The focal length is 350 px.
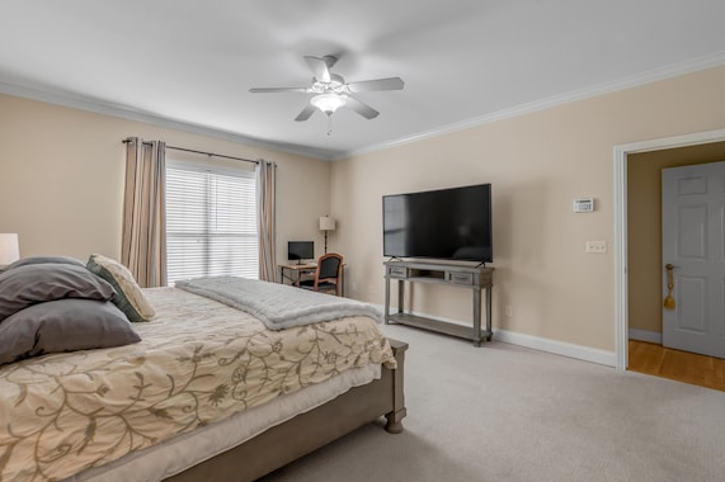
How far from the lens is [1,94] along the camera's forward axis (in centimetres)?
328

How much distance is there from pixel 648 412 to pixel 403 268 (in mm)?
2760

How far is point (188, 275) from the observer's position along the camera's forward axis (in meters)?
4.60

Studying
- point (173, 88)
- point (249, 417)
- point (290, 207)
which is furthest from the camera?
point (290, 207)

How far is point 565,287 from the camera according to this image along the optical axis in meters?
3.69

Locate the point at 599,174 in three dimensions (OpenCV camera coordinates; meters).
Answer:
(2.25, -0.63, 3.48)

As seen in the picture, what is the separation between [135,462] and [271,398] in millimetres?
533

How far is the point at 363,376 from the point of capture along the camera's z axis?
1.96m

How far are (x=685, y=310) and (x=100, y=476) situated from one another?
5.16 meters

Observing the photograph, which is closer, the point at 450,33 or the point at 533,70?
the point at 450,33

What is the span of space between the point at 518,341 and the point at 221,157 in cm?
443

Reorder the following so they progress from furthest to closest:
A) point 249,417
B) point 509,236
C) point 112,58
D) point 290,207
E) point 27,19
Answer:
point 290,207 > point 509,236 > point 112,58 > point 27,19 > point 249,417

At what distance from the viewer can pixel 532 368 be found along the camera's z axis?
3278 millimetres

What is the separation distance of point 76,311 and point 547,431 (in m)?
2.57

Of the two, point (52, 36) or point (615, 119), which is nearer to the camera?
point (52, 36)

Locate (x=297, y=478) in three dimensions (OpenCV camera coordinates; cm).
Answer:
(-32, 117, 170)

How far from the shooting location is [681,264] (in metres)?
3.97

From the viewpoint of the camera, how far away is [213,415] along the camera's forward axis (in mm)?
1368

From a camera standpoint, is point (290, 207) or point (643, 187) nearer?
point (643, 187)

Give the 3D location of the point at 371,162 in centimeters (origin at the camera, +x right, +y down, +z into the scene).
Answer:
(13, -122, 563)

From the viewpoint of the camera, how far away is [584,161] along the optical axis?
141 inches

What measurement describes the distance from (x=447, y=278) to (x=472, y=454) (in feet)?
7.89

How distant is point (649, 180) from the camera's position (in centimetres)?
424
